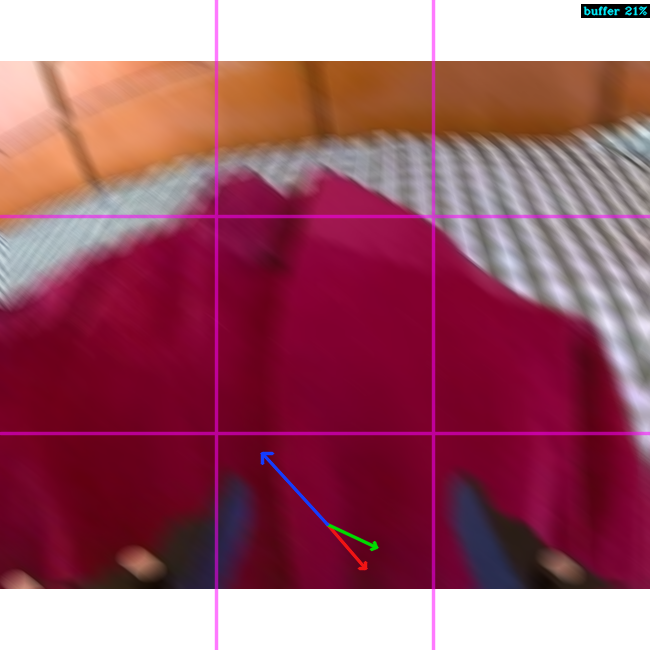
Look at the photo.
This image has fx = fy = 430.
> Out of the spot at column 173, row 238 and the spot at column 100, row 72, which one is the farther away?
The spot at column 100, row 72.
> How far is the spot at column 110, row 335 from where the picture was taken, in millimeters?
279 mm.
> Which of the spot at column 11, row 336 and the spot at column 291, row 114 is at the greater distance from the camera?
The spot at column 291, row 114.
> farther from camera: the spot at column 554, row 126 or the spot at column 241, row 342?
The spot at column 554, row 126.
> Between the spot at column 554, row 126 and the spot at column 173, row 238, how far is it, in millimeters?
472 mm.
